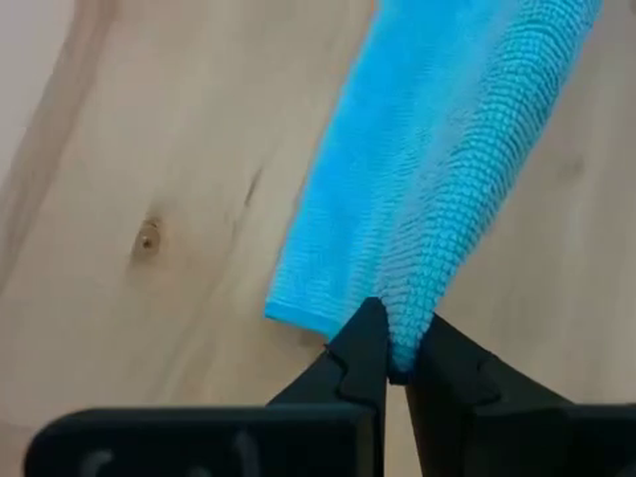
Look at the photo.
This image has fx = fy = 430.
<question>Please tell me the depth of the point at 308,313 as seen from the camera.
a. 0.159 meters
b. 0.344 meters</question>
<answer>a</answer>
<question>Which is farther away in this picture, the point at 412,402 or the point at 24,127?
a. the point at 412,402
b. the point at 24,127</question>
<answer>b</answer>
<question>is the point at 420,293 more distant from the lens than the point at 213,180
a. No
b. Yes</question>
<answer>a</answer>
